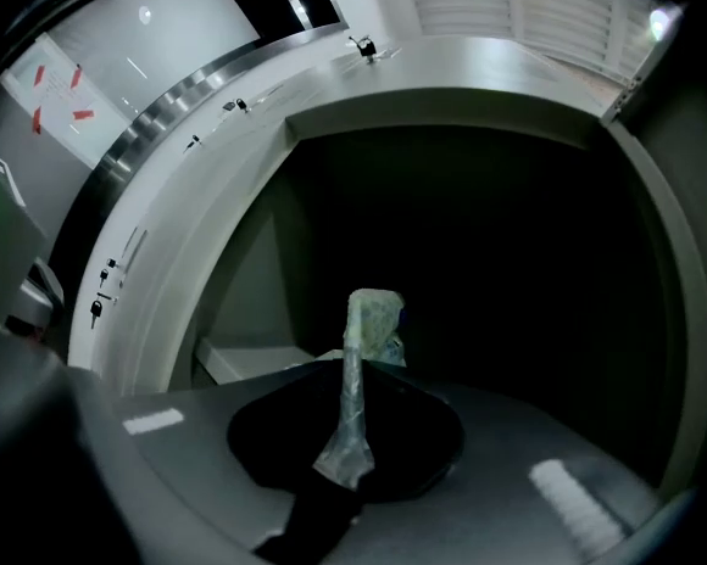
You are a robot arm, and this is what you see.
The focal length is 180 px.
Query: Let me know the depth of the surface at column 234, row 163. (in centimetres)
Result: Roughly 12.7 centimetres.
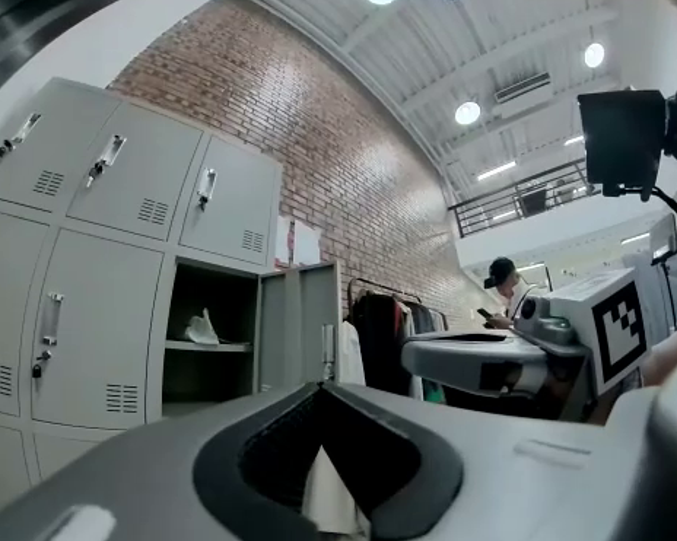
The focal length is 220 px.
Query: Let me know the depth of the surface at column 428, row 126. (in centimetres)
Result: Roughly 436.2 centimetres.
